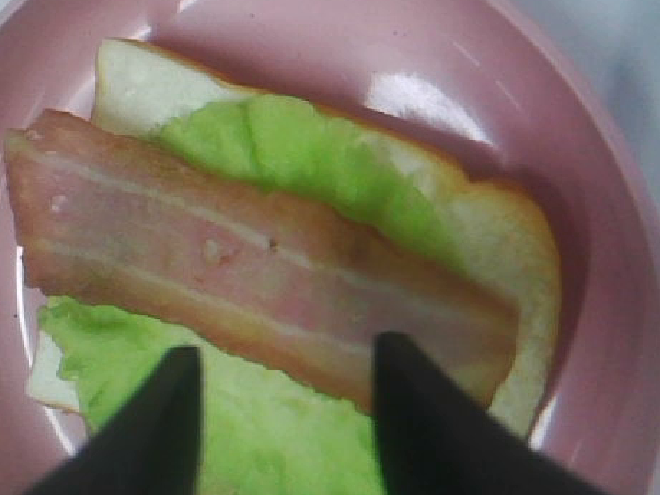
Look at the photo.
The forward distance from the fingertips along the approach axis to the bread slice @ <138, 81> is 3.6 inches.
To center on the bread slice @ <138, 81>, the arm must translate left.
